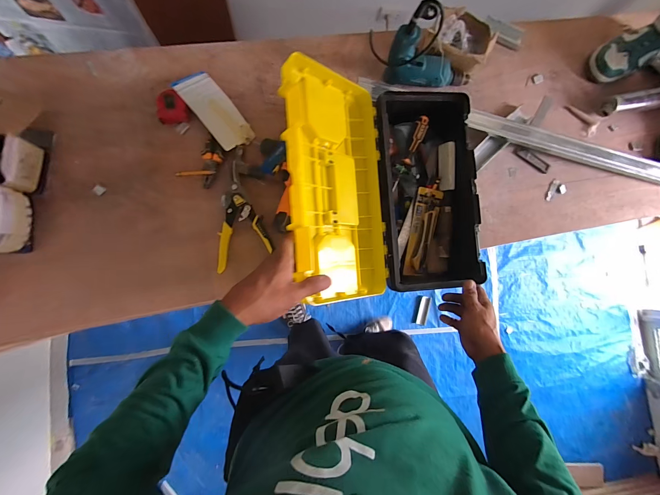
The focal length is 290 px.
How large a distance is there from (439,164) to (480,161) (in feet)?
0.478

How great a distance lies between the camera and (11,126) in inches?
21.29

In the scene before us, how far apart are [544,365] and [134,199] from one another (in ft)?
5.995

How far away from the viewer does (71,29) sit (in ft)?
3.090

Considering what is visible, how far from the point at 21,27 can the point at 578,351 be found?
8.607ft

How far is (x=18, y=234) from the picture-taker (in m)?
0.554

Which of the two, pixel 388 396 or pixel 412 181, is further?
pixel 412 181

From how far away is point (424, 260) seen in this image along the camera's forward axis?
0.675m

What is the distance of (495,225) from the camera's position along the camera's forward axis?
2.476ft

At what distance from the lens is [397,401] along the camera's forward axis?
0.340 meters

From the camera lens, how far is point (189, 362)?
0.331m

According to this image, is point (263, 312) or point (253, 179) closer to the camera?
point (263, 312)

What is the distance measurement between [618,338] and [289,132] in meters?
1.976

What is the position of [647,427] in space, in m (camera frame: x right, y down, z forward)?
(1.581, 0.896, 1.447)

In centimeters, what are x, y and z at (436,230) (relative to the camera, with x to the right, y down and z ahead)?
(24.6, -3.9, 67.1)

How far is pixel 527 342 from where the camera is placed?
1447 mm

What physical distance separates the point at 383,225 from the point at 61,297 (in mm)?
686

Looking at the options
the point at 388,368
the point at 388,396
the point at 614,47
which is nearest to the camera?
the point at 388,396

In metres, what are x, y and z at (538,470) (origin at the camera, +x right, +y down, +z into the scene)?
(0.258, 0.277, 0.360)

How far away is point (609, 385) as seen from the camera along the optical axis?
145.8cm

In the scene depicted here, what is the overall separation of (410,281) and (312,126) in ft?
1.313

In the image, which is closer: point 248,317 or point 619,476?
point 248,317

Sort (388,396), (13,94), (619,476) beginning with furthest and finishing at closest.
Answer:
(619,476) > (13,94) > (388,396)
